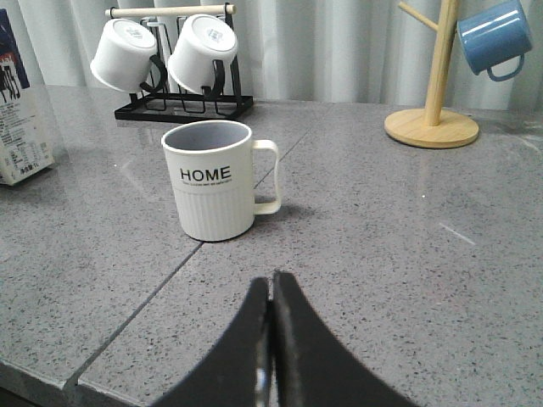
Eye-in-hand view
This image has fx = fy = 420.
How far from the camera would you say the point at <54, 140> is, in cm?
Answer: 66.9 cm
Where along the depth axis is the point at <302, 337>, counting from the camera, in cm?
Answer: 8.0 cm
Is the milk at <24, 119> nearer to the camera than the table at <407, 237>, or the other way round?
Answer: The table
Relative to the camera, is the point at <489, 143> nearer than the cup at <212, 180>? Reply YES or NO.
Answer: NO
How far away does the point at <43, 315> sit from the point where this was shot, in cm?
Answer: 32.7 cm
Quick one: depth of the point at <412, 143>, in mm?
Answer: 568 mm
